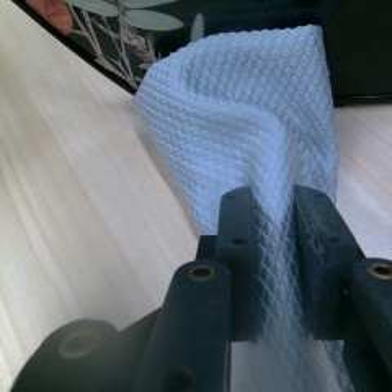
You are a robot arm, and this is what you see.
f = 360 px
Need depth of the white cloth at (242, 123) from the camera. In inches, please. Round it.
The depth is 4 in.
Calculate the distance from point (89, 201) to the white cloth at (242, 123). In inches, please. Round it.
Looks like 3 in.
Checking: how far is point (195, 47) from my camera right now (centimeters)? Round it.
Maybe 10 cm.
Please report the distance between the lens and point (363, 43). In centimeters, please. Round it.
I'd say 11 cm.
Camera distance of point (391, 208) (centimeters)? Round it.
About 11 cm from the camera.
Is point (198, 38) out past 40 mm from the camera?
yes
